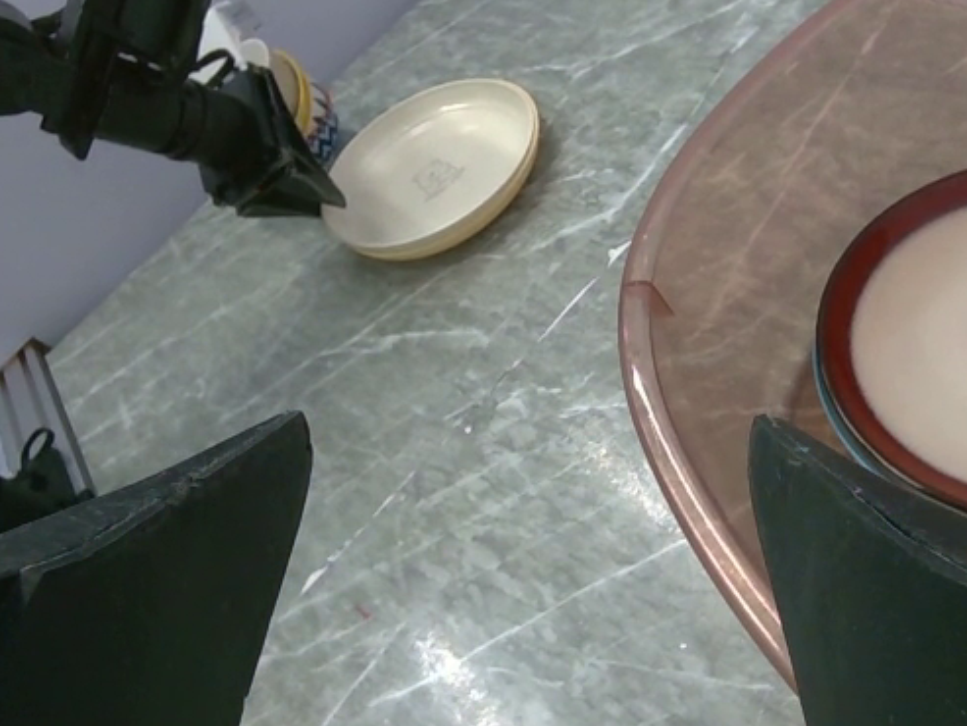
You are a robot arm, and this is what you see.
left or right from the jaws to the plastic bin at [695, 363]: right
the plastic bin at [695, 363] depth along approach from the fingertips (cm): 11.4
